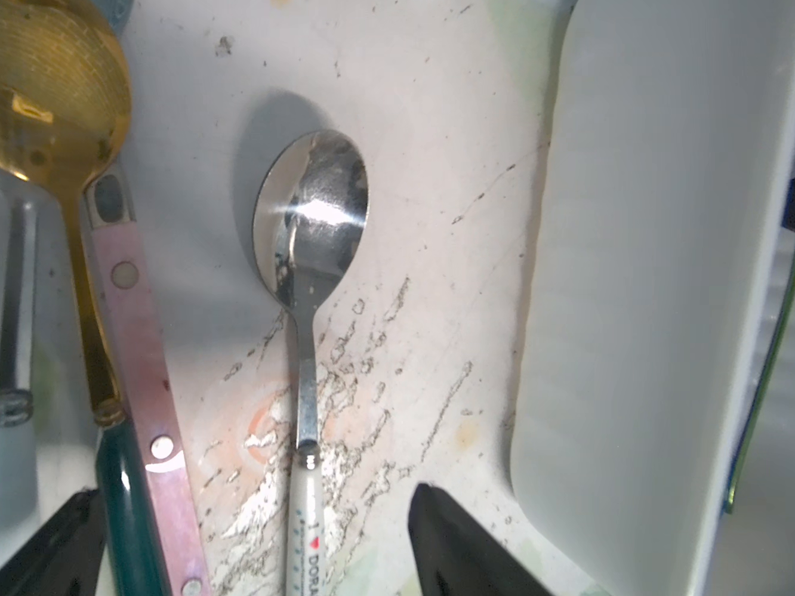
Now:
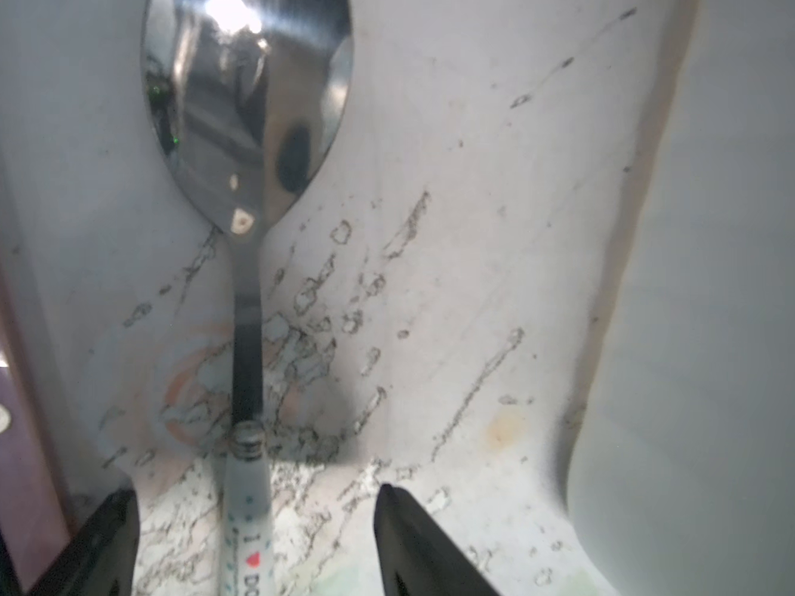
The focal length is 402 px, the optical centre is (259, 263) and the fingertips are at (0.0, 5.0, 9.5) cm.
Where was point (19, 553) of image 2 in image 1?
[169, 548]
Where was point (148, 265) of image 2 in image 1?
[241, 337]
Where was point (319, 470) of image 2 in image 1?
[348, 475]
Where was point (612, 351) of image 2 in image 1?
[527, 372]
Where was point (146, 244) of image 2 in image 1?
[240, 323]
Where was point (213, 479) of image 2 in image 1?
[278, 488]
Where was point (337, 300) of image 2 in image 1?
[357, 351]
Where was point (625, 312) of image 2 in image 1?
[531, 345]
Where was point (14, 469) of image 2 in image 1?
[172, 484]
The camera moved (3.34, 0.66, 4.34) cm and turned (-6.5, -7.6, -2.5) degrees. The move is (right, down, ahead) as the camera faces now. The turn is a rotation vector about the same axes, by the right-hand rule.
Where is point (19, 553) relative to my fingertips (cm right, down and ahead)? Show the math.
Match in image 1: (169, 548)
Lens distortion: small
Without the rotation = (169, 548) rotated by (6.5, 7.6, 2.5) degrees = (218, 477)
Parallax in x = 218 − 19 = 199 px
Pixels from centre = 218 − 259 = -41 px
Depth = (focal length × move right − pixels from centre × move ahead) / parallax = (402 × 3.34 − (-41) × 4.34) / 199 = (1342.68 − (-177.94)) / 199 = 1520.62 / 199 = 7.6 cm
Right of the camera ≈ -4.6 cm
Down from the camera ≈ 5.2 cm
Offset = (right, down, depth) − fingertips = (-4.6, 5.2, 7.6) − (0.0, 5.0, 9.5) = (-4.6, 0.2, -1.9) cm
Would the fingertips close on that exact spot? maybe
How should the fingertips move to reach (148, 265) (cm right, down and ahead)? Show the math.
Match in image 1: (241, 337)
Lens distortion: small
Without the rotation = (241, 337) rotated by (6.5, 7.6, 2.5) degrees = (292, 291)
Parallax in x = 292 − 148 = 144 px
Pixels from centre = 292 − 259 = 33 px
Depth = (focal length × move right − pixels from centre × move ahead) / parallax = (402 × 3.34 − 33 × 4.34) / 144 = (1342.68 − 143.22) / 144 = 1199.46 / 144 = 8.3 cm
Right of the camera = (x − centre x) × depth / focal length = (148 − 259) × 8.3 / 402 = -2.3 cm
Down from the camera = (y − centre y) × depth / focal length = (265 − 263) × 8.3 / 402 = 0.0 cm
Offset = (right, down, depth) − fingertips = (-2.3, 0.0, 8.3) − (0.0, 5.0, 9.5) = (-2.3, -5.0, -1.2) cm
Would the fingertips close on that exact spot? no
